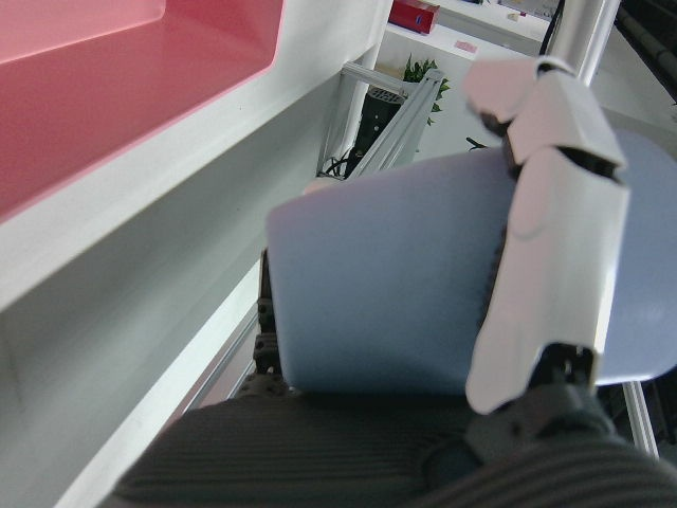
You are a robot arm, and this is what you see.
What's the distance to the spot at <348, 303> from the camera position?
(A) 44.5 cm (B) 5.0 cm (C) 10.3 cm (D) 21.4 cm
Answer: C
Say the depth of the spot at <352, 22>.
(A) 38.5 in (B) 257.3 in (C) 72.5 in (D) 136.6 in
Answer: A
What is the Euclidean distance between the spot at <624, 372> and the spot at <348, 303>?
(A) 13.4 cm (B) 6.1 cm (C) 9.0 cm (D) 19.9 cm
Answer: B
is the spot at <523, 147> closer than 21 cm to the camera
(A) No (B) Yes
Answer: B
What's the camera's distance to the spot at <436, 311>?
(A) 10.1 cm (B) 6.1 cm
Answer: A
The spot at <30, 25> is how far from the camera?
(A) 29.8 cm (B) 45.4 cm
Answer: A
